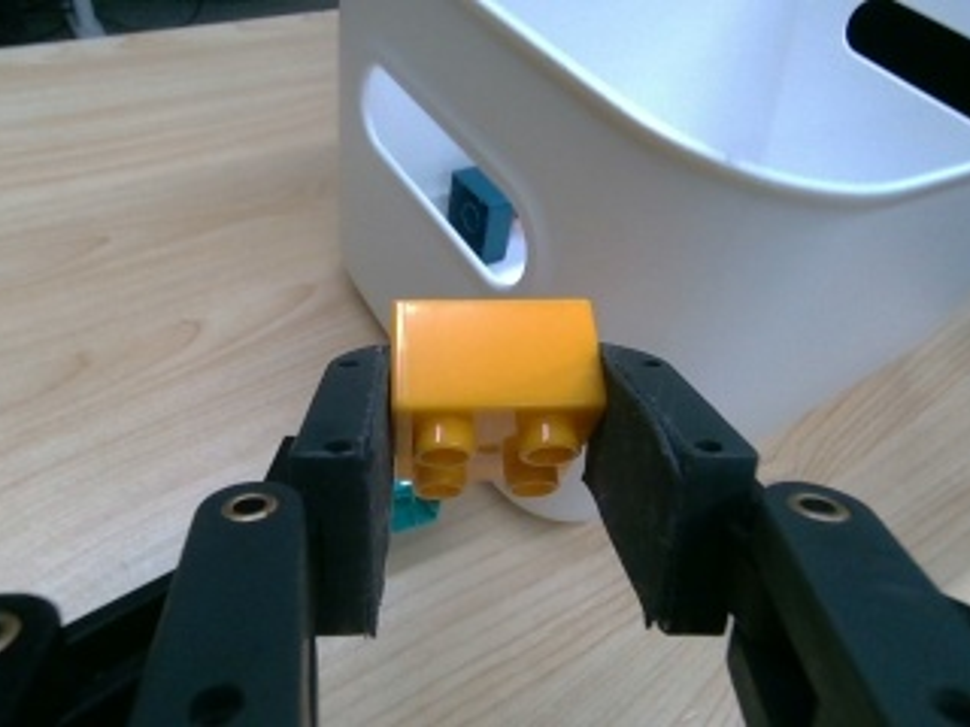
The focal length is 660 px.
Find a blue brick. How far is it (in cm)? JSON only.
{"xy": [483, 213], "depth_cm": 27.9}
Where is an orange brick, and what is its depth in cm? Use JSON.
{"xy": [492, 377], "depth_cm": 8.8}
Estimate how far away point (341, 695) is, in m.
0.185
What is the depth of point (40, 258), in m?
0.270
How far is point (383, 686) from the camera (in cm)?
18.8
